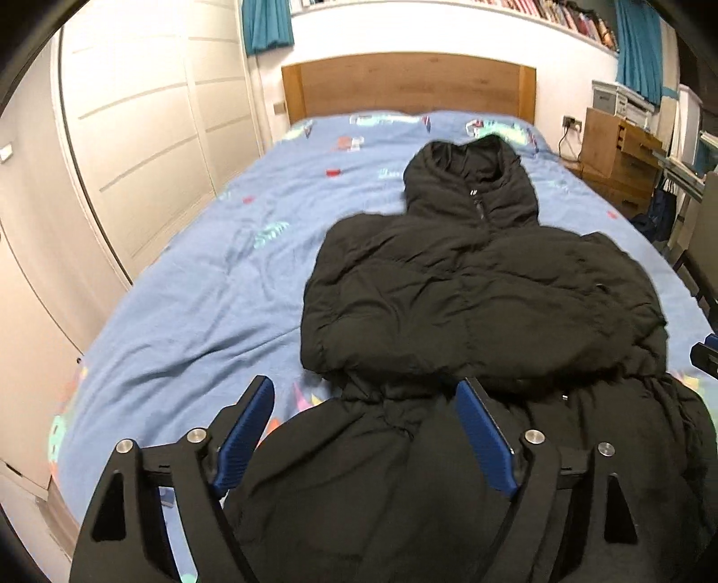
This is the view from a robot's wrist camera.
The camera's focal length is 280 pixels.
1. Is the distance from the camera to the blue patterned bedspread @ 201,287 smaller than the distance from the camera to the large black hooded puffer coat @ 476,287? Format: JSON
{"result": false}
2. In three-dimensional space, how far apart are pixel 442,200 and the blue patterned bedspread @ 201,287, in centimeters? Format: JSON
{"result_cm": 43.5}
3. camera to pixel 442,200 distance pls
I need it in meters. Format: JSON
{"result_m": 0.449}
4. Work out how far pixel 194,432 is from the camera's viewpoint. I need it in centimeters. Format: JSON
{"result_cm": 6.9}
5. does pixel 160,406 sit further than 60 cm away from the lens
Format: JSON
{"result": false}
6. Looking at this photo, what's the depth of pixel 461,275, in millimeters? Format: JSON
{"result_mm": 260}
